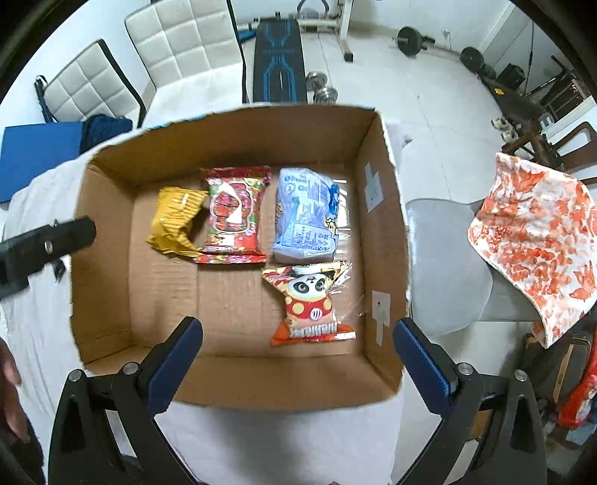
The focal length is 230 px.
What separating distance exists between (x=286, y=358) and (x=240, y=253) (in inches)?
5.17

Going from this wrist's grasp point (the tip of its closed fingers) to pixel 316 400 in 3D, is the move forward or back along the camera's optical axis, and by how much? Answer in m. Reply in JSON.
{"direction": "forward", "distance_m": 0.026}

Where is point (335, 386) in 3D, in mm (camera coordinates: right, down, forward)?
(32, 118, 176)

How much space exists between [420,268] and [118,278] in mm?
651

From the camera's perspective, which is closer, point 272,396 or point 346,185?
point 272,396

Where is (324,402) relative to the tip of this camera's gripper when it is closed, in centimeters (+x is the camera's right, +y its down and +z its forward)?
(1.9, 8.1, 2.1)

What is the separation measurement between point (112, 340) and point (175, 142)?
254 mm

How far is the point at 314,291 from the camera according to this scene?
211mm

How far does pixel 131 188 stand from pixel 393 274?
0.354 meters

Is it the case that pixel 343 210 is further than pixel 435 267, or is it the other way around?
pixel 435 267

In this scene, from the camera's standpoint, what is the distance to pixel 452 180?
1033 millimetres

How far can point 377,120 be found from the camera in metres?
0.177

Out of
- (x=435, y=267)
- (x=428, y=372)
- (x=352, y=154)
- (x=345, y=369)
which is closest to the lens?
(x=428, y=372)

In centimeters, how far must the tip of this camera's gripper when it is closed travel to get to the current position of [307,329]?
8.7

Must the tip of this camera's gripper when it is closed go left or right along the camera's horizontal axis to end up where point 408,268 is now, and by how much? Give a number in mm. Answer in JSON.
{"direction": "right", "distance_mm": 79}

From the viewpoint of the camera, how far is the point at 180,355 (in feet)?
0.255

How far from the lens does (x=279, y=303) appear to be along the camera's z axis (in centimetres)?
25.8

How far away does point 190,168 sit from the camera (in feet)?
0.846

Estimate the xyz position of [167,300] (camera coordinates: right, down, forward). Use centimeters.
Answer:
(-16.8, 6.3, 25.6)

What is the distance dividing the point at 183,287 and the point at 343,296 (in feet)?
0.634

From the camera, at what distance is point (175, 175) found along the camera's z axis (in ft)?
0.879

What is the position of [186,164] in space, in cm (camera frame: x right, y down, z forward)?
(-14.0, -10.9, 24.7)

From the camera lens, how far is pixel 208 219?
26.6 centimetres

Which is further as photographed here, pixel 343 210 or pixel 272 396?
pixel 343 210

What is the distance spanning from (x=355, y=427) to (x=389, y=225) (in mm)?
265

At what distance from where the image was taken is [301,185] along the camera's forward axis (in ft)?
0.742

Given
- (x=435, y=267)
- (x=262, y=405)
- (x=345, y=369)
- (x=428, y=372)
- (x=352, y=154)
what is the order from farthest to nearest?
(x=435, y=267) → (x=352, y=154) → (x=345, y=369) → (x=262, y=405) → (x=428, y=372)
